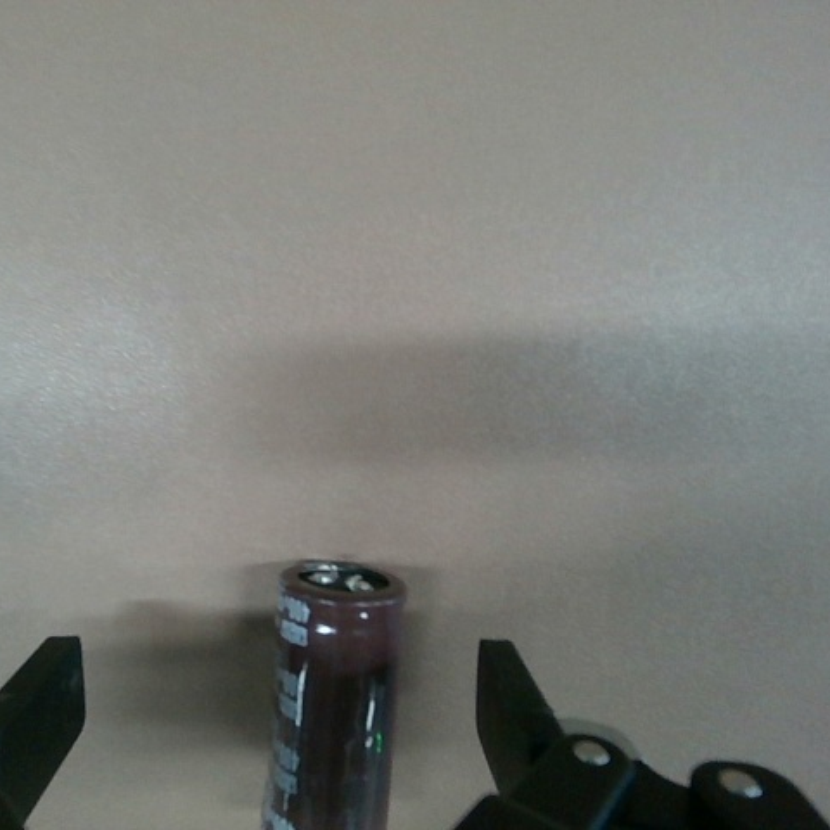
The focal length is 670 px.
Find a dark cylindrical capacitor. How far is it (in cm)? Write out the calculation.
Location: (338, 618)
Opposite edges: (275, 693), (393, 702)
Size in pixels = sqrt((393 - 275)^2 + (702 - 693)^2) = 118 px
Physical size: about 2.6 cm
Depth = focal length * physical size / size in pixels = 670 * 2.6 / 118 = 14.8 cm
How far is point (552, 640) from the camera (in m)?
0.171
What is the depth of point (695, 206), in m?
0.164
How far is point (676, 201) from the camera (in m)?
0.164
